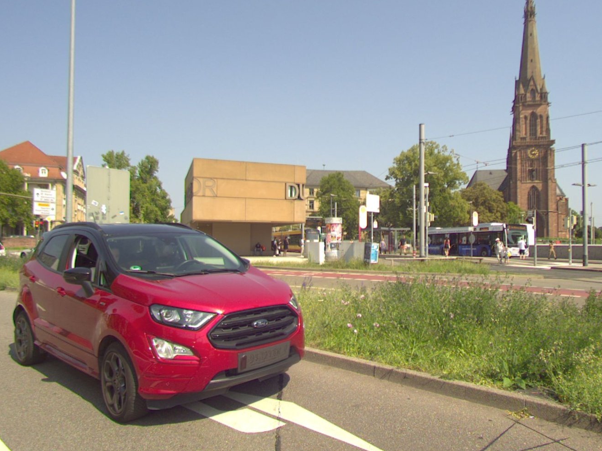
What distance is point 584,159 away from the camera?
26.0 meters

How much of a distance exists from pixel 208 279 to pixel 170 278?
31 cm

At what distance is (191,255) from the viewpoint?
5.97 metres

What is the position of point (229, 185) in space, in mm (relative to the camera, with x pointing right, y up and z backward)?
(-5632, 3025, -36677)

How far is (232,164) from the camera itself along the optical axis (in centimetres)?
3679

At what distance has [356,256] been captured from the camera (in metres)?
22.1

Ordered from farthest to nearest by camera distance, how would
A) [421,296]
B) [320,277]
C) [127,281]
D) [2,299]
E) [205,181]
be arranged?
[205,181] > [320,277] > [2,299] > [421,296] > [127,281]

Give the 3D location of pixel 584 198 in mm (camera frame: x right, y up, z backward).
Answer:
(16746, 1553, -25798)

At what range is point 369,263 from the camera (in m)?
20.3

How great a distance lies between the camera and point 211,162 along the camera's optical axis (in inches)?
1431

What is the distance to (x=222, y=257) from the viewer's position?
5228 mm

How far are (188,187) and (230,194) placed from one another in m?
5.97

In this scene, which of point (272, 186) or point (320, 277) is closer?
point (320, 277)

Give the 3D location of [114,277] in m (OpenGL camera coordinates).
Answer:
(-1.56, -0.43, -3.98)

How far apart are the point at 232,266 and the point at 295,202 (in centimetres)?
3309

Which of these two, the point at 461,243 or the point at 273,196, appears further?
the point at 461,243

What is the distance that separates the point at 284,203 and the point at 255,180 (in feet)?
9.65

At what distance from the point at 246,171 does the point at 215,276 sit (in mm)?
33347

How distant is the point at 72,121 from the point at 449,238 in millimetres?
36000

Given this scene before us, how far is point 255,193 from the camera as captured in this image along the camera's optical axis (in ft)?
122

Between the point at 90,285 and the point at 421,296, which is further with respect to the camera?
the point at 421,296

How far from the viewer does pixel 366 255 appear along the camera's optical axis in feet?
67.3

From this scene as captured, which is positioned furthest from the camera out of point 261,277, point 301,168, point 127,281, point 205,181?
point 301,168
